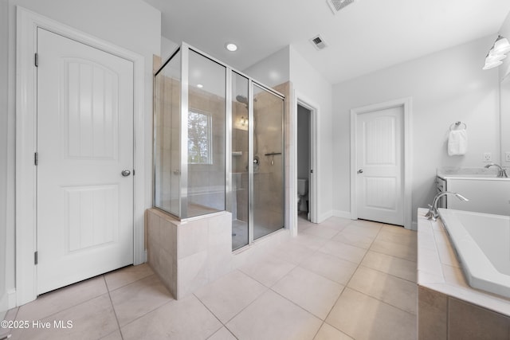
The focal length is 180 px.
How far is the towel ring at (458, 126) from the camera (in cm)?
236.9
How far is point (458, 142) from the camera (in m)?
2.295
